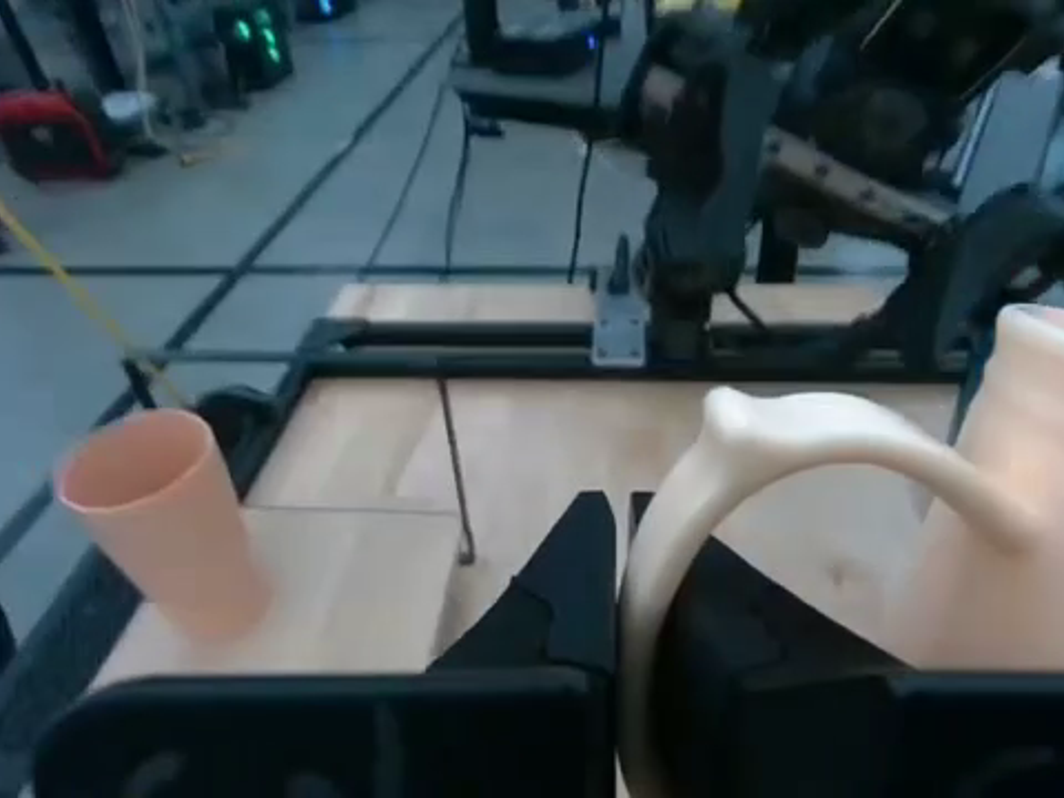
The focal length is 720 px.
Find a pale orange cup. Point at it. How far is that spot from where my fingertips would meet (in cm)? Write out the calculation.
Where the fingertips would meet: at (621, 531), depth: about 11.0 cm
Pale orange cup: at (142, 477), depth: about 38.1 cm
Forward = object depth - fingertip depth = 38.1 - 11.0 = 27.1 cm
Right of the fingertips: about -23.1 cm
Down from the fingertips: about 1.9 cm
Total distance = sqrt(forward^2 + right^2 + down^2) = sqrt(27.1^2 + (-23.1)^2 + 1.9^2) = 35.7 cm
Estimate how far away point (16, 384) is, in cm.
225.2
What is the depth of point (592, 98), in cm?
95.1
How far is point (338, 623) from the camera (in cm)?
43.6
